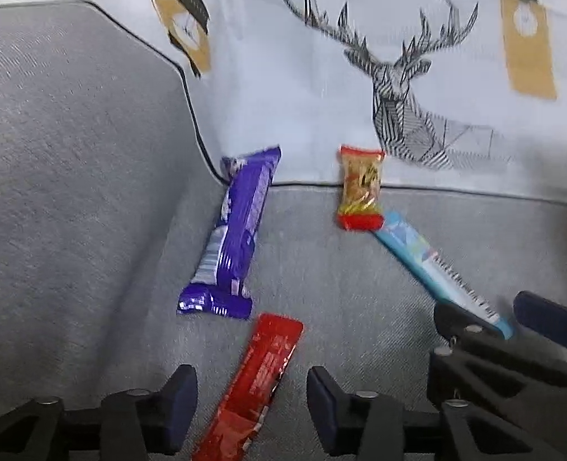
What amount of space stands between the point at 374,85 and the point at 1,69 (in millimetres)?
298

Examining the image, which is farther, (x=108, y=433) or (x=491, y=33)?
(x=491, y=33)

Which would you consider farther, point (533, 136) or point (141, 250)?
point (533, 136)

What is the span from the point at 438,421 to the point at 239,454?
0.10 m

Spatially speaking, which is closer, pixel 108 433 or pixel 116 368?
pixel 108 433

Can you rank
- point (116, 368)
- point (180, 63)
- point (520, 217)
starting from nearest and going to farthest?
point (116, 368), point (180, 63), point (520, 217)

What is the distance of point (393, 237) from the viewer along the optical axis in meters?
0.25

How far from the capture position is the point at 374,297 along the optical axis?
0.23m

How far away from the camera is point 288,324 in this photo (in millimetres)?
200

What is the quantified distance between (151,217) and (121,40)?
3.32 inches

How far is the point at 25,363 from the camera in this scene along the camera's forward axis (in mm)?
91

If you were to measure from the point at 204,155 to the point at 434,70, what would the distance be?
233 millimetres

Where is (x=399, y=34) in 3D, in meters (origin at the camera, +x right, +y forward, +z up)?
(0.109, 0.347, 0.184)

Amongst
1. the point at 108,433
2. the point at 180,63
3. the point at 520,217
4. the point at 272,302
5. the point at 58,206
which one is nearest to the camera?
the point at 108,433

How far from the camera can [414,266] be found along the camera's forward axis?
0.23 m

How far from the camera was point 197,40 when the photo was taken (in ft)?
0.77

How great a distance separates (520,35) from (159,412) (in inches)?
17.57

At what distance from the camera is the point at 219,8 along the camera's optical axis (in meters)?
0.29

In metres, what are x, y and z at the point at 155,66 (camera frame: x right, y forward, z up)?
(-0.059, 0.179, 0.078)

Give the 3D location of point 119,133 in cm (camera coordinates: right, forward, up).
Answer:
(-6.3, 15.0, 3.9)

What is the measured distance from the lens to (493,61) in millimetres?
346

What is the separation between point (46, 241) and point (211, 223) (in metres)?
0.15

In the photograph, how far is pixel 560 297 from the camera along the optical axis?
22.7cm
